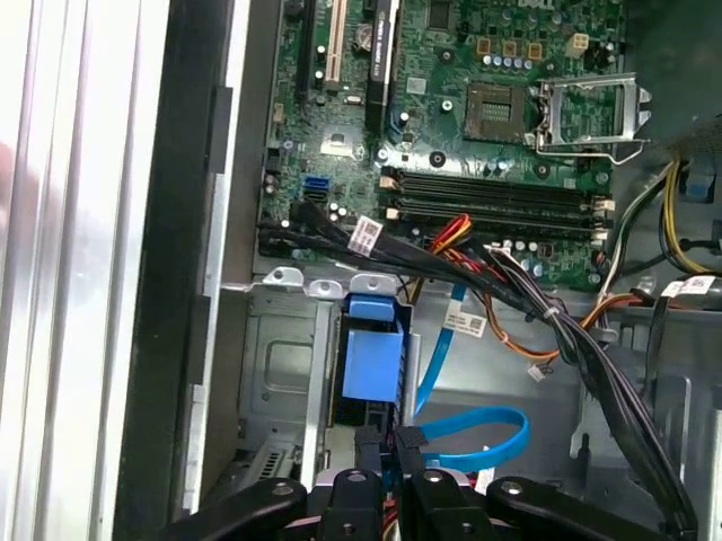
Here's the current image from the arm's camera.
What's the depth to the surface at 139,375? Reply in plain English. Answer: Roughly 15.3cm.
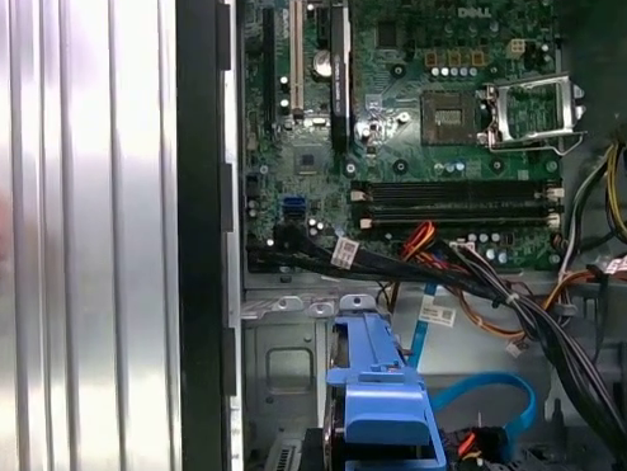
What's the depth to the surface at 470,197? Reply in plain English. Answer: Roughly 37.9cm.
